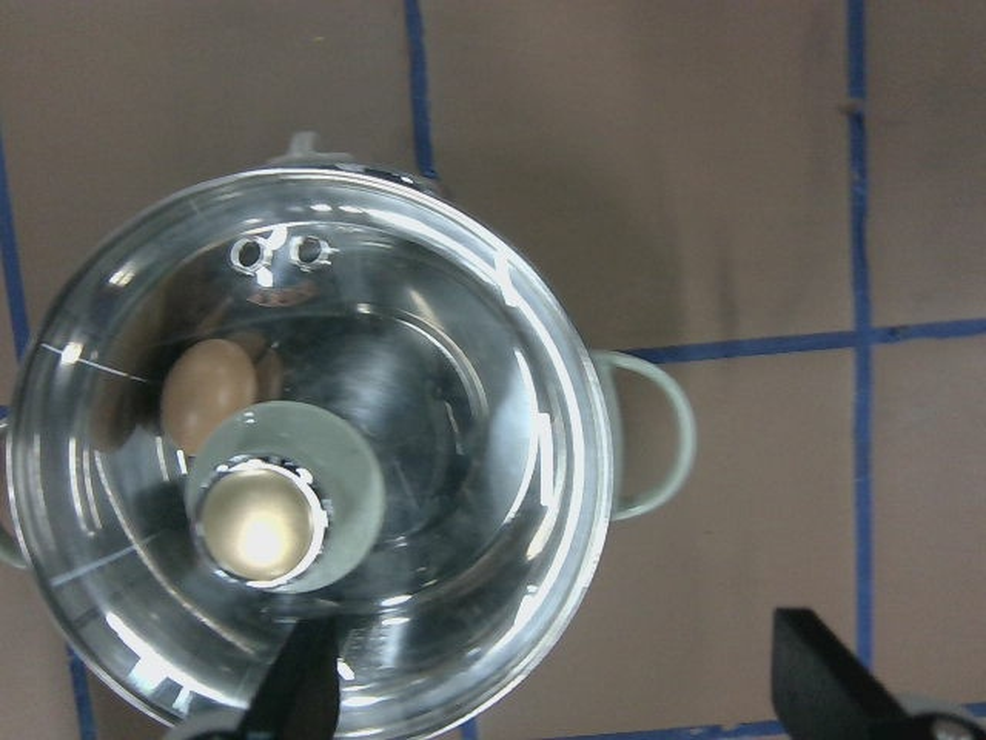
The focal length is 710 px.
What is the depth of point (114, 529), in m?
0.310
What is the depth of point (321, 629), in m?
0.139
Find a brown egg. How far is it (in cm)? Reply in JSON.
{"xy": [210, 384], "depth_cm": 34.2}
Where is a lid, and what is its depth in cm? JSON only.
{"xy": [429, 312], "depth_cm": 35.8}
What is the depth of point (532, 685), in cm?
43.6
